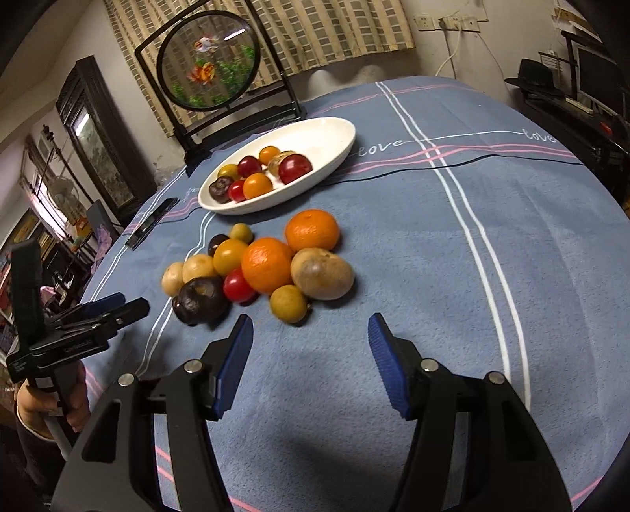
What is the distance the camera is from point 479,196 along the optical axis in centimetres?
17.9

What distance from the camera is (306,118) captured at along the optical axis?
520 millimetres

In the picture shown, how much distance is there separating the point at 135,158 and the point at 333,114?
5.067 feet

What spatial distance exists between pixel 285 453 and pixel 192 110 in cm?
72.7

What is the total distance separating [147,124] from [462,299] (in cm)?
182.4

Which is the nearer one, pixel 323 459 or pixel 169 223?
pixel 323 459

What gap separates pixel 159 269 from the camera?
0.302m

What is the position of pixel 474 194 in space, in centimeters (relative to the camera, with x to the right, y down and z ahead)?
(15.1, -5.8, 18.3)

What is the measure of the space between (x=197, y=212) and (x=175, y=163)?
1404 millimetres

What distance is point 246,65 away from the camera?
0.442m

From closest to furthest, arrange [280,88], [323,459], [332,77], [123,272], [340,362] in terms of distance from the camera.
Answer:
[323,459] < [340,362] < [123,272] < [280,88] < [332,77]

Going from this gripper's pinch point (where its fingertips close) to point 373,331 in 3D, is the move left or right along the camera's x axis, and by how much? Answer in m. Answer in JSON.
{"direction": "right", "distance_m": 0.028}

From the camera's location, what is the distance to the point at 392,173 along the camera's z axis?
9.61 inches

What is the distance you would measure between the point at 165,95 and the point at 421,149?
0.670m

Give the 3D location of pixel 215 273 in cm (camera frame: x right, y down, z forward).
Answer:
(-9.2, 1.5, 22.1)

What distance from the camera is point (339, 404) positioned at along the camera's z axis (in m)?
0.120

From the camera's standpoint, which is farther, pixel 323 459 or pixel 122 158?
pixel 122 158

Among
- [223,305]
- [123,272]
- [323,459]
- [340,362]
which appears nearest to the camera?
[323,459]

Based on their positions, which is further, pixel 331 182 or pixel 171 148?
pixel 171 148

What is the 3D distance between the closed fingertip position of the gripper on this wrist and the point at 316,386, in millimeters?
42

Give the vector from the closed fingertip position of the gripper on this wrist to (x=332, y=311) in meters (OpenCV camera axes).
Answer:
(0.013, 0.001, 0.037)

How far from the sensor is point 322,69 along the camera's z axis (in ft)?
2.971

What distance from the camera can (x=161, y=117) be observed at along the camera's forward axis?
107.5 centimetres

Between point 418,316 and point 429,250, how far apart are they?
56 millimetres

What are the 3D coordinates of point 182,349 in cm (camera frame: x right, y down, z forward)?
(-11.9, 8.5, 18.9)

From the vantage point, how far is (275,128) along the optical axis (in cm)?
57.8

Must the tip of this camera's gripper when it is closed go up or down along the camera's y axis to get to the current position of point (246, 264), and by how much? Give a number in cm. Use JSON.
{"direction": "up", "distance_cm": 3.1}
